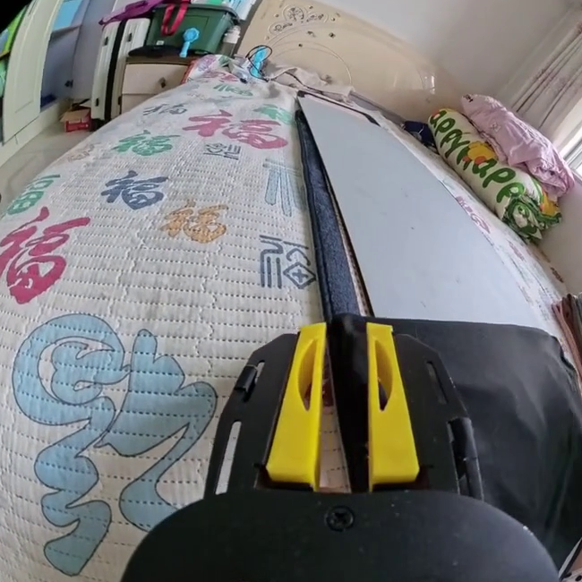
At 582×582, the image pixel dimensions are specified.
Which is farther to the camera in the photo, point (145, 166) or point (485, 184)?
point (485, 184)

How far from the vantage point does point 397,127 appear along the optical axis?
203.3 cm

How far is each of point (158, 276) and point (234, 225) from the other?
14.2cm

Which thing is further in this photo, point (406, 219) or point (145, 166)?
point (406, 219)

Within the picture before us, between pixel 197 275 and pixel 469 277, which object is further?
pixel 469 277

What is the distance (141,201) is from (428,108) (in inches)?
124.23

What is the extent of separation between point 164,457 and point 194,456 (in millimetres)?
29

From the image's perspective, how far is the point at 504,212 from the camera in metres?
1.388

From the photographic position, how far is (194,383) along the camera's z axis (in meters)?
0.237

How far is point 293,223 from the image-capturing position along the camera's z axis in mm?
436

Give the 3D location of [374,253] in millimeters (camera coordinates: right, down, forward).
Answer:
(146, -68, 427)

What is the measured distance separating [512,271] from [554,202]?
1661 millimetres

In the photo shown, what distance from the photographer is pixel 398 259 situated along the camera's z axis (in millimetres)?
442

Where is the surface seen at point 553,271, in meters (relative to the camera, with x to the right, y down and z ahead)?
(2.149, -0.249, 1.340)

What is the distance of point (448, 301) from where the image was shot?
0.407 m

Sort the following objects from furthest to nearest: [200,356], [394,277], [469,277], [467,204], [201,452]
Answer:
[467,204], [469,277], [394,277], [200,356], [201,452]

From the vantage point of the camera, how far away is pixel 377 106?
7.371 feet

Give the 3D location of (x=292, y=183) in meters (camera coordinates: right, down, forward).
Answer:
(-0.004, -0.239, 0.541)

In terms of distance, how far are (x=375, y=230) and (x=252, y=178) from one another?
273 mm

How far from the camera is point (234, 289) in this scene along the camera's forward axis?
1.046 feet

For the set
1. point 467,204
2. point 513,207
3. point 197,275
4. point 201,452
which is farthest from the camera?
point 513,207

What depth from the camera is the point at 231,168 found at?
50.5cm

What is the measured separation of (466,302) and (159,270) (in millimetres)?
532
